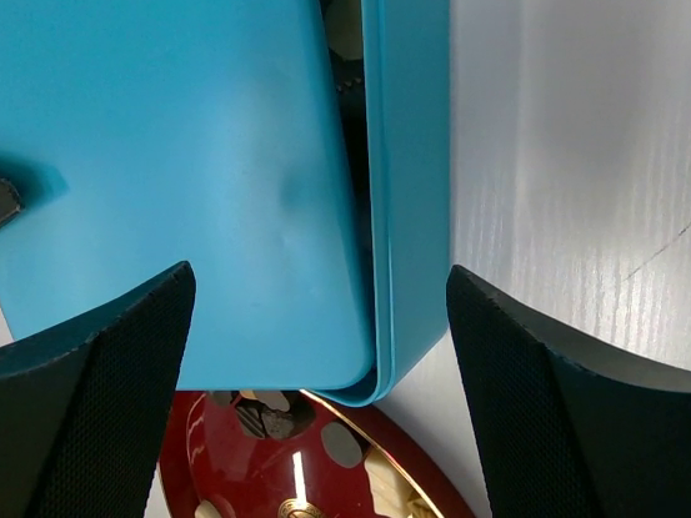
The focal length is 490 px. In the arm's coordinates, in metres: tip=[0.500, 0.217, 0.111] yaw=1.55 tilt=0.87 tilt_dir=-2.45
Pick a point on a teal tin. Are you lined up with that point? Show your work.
Teal tin: pixel (407, 169)
Going straight down, the gripper lands at: (382, 247)
Error right in the picture ≈ 0.001 m
Error up in the picture ≈ 0.027 m
Picture right, in the arm's axes = (cos(yaw), sin(yaw)) = (cos(1.55), sin(1.55)) = (0.021, 1.000)
Picture up, in the arm's axes = (-sin(yaw), cos(yaw)) = (-1.000, 0.021)
Move = error right × picture right + error up × picture up = 0.001 × (0.021, 1.000) + 0.027 × (-1.000, 0.021) = (-0.027, 0.002) m
Goal = tip + move = (0.500, 0.217) + (-0.027, 0.002) = (0.473, 0.219) m
Distance to move = √((-0.027)² + 0.002²) = 0.027 m
Lined up (within 0.02 m)? 0.027 ≥ 0.02, so no
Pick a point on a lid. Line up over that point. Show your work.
Lid: pixel (176, 131)
Going straight down, the gripper lands at: (382, 247)
Error right in the picture ≈ -0.067 m
Error up in the picture ≈ 0.040 m
Picture right, in the arm's axes = (cos(yaw), sin(yaw)) = (cos(1.55), sin(1.55)) = (0.021, 1.000)
Picture up, in the arm's axes = (-sin(yaw), cos(yaw)) = (-1.000, 0.021)
Move = error right × picture right + error up × picture up = -0.067 × (0.021, 1.000) + 0.040 × (-1.000, 0.021) = (-0.041, -0.066) m
Goal = tip + move = (0.500, 0.217) + (-0.041, -0.066) = (0.459, 0.151) m
Distance to move = √((-0.041)² + (-0.066)²) = 0.078 m
Lined up before the move (within 0.02 m)? 0.078 ≥ 0.02, so no
